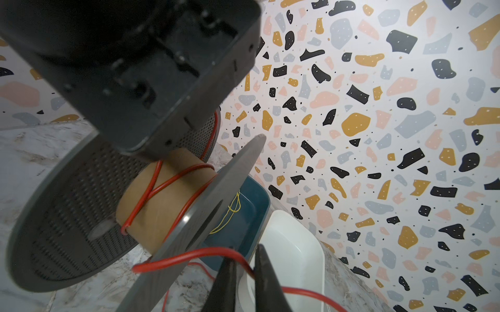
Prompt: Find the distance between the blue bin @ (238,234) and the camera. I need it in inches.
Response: The blue bin @ (238,234) appears at a camera distance of 17.3 inches.

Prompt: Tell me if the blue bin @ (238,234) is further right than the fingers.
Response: no

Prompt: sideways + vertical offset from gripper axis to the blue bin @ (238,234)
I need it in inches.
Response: The in-plane displacement from the gripper axis to the blue bin @ (238,234) amounts to 0.5 inches to the left and 10.9 inches down.

